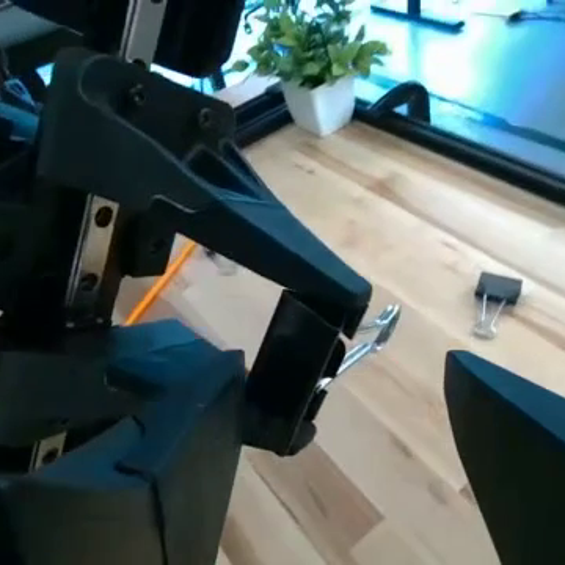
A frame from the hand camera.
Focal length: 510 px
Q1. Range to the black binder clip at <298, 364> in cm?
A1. About 12.5 cm

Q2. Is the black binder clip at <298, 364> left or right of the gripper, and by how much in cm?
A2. Left: 1.2 cm

